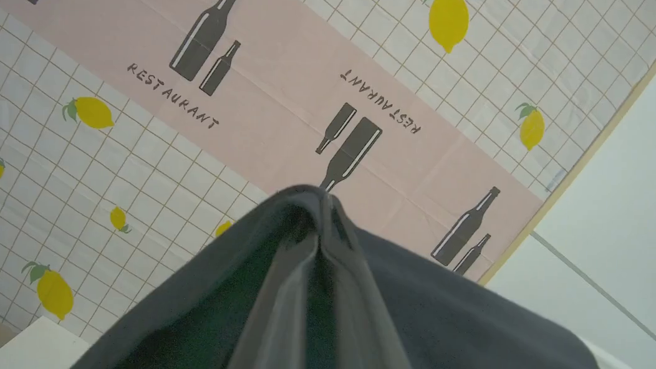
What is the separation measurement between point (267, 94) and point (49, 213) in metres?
0.497

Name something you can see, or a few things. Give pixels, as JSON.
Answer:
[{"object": "shirt", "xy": [470, 325]}]

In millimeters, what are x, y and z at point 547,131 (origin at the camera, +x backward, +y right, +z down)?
(-627, 436, -105)

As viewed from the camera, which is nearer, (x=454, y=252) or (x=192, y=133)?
(x=192, y=133)

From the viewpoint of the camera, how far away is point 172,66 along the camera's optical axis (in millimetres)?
528

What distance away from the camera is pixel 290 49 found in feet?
1.769

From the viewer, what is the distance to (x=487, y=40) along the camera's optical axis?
57.6 cm

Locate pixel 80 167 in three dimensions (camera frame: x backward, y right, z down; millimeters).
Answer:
(-548, -477, -32)

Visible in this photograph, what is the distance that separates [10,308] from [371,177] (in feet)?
2.708

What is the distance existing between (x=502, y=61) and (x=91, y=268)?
0.906 meters

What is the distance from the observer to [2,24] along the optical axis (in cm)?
49.3

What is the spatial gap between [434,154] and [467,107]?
107 mm

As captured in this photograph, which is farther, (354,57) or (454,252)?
(454,252)

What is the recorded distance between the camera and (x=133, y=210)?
56.9cm

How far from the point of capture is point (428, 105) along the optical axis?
1.926 ft

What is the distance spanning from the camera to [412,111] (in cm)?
58.6

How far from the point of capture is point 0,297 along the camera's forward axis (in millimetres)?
582
